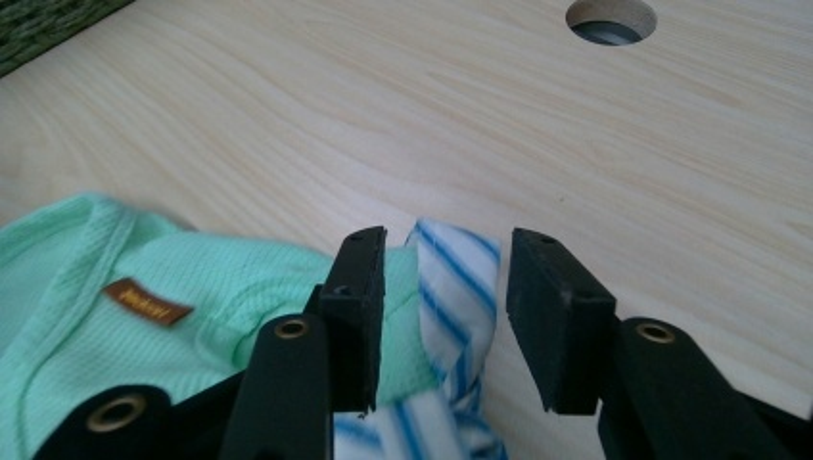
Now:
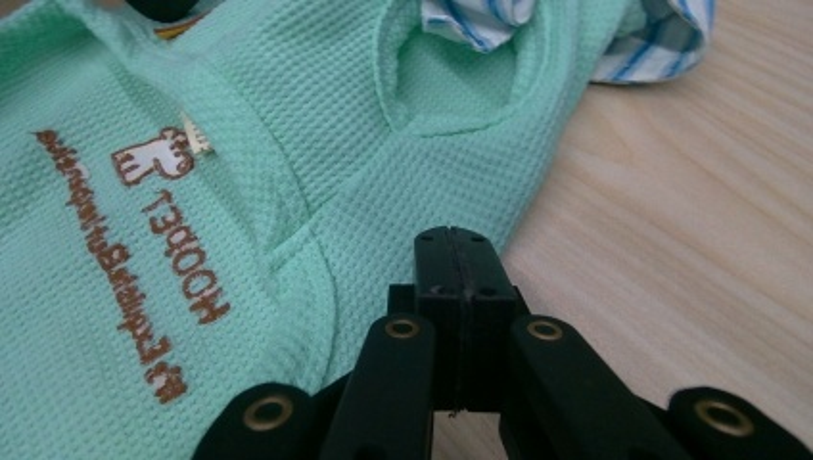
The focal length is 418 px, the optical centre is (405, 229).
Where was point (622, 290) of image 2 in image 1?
out of view
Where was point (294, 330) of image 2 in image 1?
out of view
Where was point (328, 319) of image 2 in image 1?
out of view
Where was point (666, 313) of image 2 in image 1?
out of view
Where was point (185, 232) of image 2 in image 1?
out of view
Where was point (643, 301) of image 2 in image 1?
out of view
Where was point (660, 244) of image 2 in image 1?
out of view
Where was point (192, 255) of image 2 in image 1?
out of view
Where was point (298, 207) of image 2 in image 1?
out of view
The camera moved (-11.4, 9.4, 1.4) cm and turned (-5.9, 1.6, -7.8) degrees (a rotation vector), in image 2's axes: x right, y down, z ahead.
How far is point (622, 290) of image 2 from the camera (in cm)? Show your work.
Match in image 1: out of view, so can't triangulate
Depth ≈ 11.3 cm
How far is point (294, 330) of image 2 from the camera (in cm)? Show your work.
Match in image 1: out of view, so can't triangulate
Depth ≈ 8.9 cm
